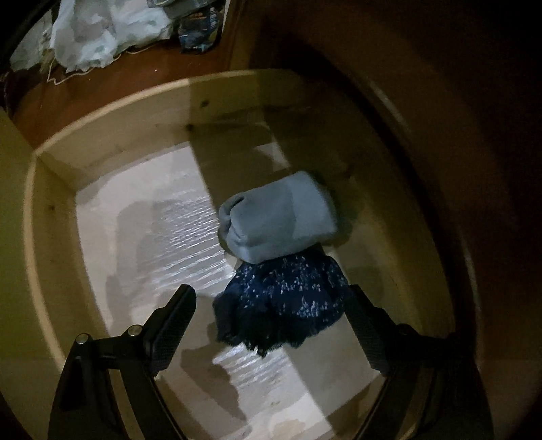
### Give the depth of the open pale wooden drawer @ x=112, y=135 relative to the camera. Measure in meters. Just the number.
0.115

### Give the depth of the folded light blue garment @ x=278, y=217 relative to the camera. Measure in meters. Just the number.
0.137

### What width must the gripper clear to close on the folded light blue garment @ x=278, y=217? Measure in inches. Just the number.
2.0

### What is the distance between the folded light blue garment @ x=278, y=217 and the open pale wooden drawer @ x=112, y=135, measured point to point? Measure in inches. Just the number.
5.7

